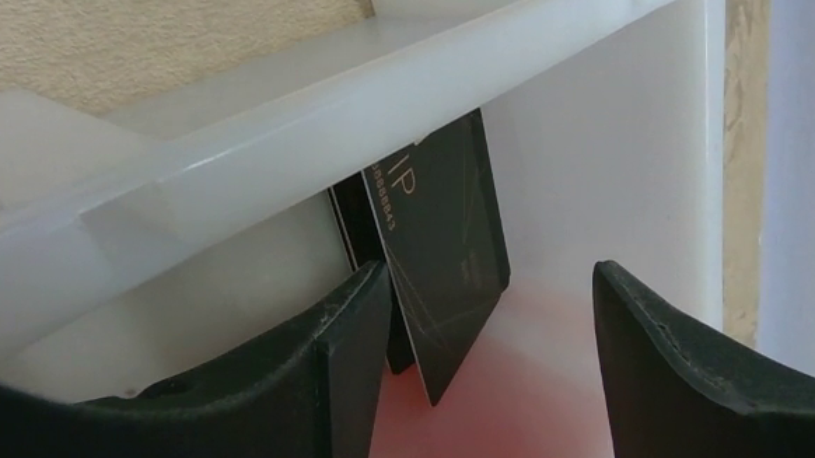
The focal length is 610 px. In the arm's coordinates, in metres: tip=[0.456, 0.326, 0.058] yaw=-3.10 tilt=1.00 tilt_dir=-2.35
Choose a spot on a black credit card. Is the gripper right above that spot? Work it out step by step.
Black credit card: pixel (418, 205)
Spot straight below the gripper: (412, 244)
Gap right in the picture ~ 0.003 m
Gap up in the picture ~ 0.011 m
Picture right, in the arm's axes = (cos(yaw), sin(yaw)) = (cos(-3.10), sin(-3.10)) = (-0.999, -0.042)
Picture up, in the arm's axes = (-sin(yaw), cos(yaw)) = (0.042, -0.999)
Move = gap right * picture right + gap up * picture up = 0.003 * (-0.999, -0.042) + 0.011 * (0.042, -0.999) = (-0.003, -0.011) m
Goal = tip + move = (0.456, 0.326) + (-0.003, -0.011) = (0.453, 0.315) m
Length of the move = sqrt((-0.003)**2 + (-0.011)**2) = 0.011 m
Lined up (within 0.02 m)? 0.011 < 0.02, so yes
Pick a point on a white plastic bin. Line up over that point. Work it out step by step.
White plastic bin: pixel (121, 241)
Spot straight below the gripper: (412, 244)
Gap right in the picture ~ -0.086 m
Gap up in the picture ~ 0.039 m
Picture right, in the arm's axes = (cos(yaw), sin(yaw)) = (cos(-3.10), sin(-3.10)) = (-0.999, -0.042)
Picture up, in the arm's axes = (-sin(yaw), cos(yaw)) = (0.042, -0.999)
Move = gap right * picture right + gap up * picture up = -0.086 * (-0.999, -0.042) + 0.039 * (0.042, -0.999) = (0.088, -0.035) m
Goal = tip + move = (0.456, 0.326) + (0.088, -0.035) = (0.544, 0.291) m
Length of the move = sqrt(0.088**2 + (-0.035)**2) = 0.095 m
Lined up to begin with (within 0.02 m)? 0.095 >= 0.02, so no
